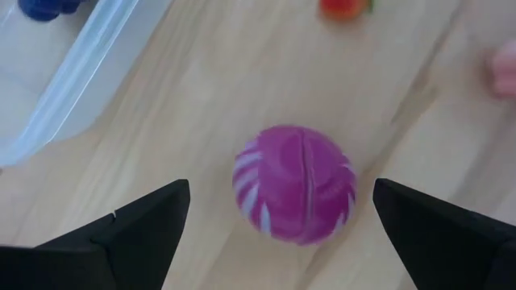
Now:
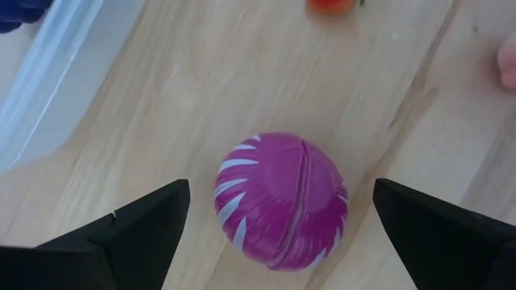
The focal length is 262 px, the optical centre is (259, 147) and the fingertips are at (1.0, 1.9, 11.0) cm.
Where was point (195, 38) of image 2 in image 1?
[214, 35]
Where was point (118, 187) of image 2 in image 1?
[131, 181]
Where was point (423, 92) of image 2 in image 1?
[423, 93]
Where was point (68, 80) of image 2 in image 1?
[98, 73]
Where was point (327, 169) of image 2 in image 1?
[331, 154]
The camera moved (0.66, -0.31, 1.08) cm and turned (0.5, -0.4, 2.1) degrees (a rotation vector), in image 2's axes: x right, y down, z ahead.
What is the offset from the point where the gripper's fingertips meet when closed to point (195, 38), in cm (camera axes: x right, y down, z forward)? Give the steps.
Same point in image 1: (214, 35)
Lens distortion: small
Corrected for the turn = (214, 35) rotated by (-0.5, 0.4, -2.1) degrees = (212, 40)
Disparity in x = 212 - 195 = 17 px
Pixels from centre = 212 - 259 = -47 px
Depth = (focal length × move right - pixels from centre × move ahead) / disparity = (262 × 0.66 - (-47) × 1.08) / 17 = (172.92 - (-50.76)) / 17 = 223.68 / 17 = 13.2 cm
Right of the camera = (x - centre x) × depth / focal length = (195 - 259) × 13.2 / 262 = -3.2 cm
Down from the camera = (y - centre y) × depth / focal length = (38 - 147) × 13.2 / 262 = -5.5 cm
From the fingertips = (right, down, depth) - fingertips = (-3.2, -5.5, 13.2) - (1.0, 1.9, 11.0) = (-4.2, -7.4, 2.2) cm
Between the fingers? no
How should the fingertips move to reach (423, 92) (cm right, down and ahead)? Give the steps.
Same point in image 1: (423, 93)
Lens distortion: small
Corrected for the turn = (423, 93) rotated by (-0.5, 0.4, -2.1) degrees = (423, 89)
Disparity in y = 89 - 92 = -3 px, too small to triangulate
Depth by eye ≈ 12.7 cm
Right of the camera = (x - centre x) × depth / focal length = (423 - 259) × 12.7 / 262 = 7.9 cm
Down from the camera = (y - centre y) × depth / focal length = (92 - 147) × 12.7 / 262 = -2.7 cm
From the fingertips = (right, down, depth) - fingertips = (7.9, -2.7, 12.7) - (1.0, 1.9, 11.0) = (6.9, -4.6, 1.7) cm
Between the fingers? no
